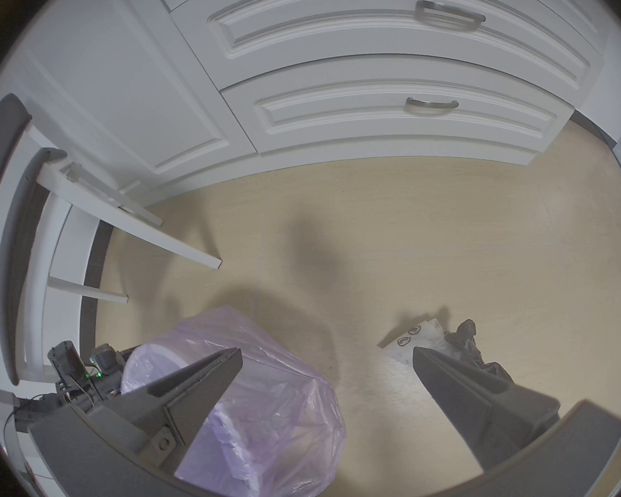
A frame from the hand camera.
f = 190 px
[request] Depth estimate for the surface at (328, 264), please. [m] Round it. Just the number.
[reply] 0.39
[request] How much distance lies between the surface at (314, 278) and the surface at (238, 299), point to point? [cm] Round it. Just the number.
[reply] 19
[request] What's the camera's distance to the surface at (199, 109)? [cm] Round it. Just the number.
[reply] 31
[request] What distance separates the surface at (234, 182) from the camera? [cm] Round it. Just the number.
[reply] 55
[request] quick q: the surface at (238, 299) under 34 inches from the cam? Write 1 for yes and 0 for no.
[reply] 1
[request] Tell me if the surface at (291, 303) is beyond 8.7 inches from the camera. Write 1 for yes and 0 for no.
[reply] 1
